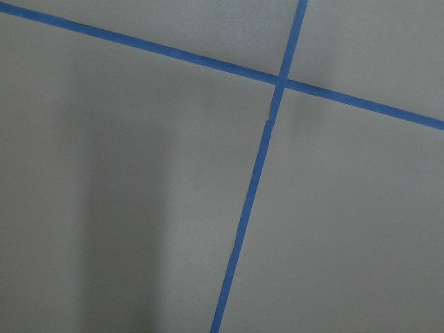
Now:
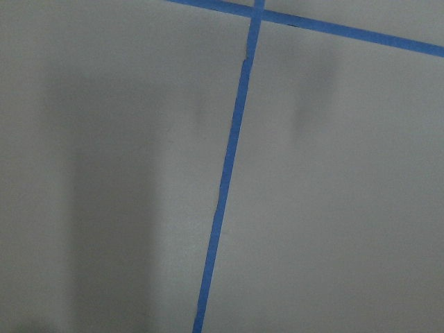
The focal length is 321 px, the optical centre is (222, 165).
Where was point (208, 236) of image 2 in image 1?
[222, 277]
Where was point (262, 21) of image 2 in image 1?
[285, 89]
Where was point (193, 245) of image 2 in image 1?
[208, 284]
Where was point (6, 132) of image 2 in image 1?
[47, 169]
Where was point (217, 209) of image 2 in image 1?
[233, 251]
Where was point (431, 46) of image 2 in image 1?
[431, 120]
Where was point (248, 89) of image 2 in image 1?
[268, 146]
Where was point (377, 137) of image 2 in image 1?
[381, 195]
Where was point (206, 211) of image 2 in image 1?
[222, 253]
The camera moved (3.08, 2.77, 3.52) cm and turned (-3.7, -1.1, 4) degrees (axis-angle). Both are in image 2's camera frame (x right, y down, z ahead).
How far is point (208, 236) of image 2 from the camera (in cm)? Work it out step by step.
Same point in image 1: (222, 277)
Lens distortion: small
With the camera's turn undone = (222, 277) rotated by (3.7, 1.1, -4) degrees = (235, 254)
Parallax in x = 235 − 208 = 27 px
Pixels from centre = 235 − 222 = 13 px
Depth = (focal length × move right − pixels from centre × move ahead) ÷ parallax = (321 × 3.08 − 13 × 3.52) ÷ 27 = (988.68 − 45.76) ÷ 27 = 942.92 ÷ 27 = 34.9 cm
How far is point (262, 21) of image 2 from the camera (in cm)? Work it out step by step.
Same point in image 1: (285, 89)
Lens distortion: small
With the camera's turn undone = (285, 89) rotated by (3.7, 1.1, -4) degrees = (286, 62)
Parallax in y = 62 − 21 = 41 px
Pixels from centre = 62 − 165 = -103 px
Depth = (focal length × move down − pixels from centre × move ahead) ÷ parallax = (321 × 2.77 − (-103) × 3.52) ÷ 41 = (889.17 − (-362.56)) ÷ 41 = 1251.73 ÷ 41 = 30.5 cm
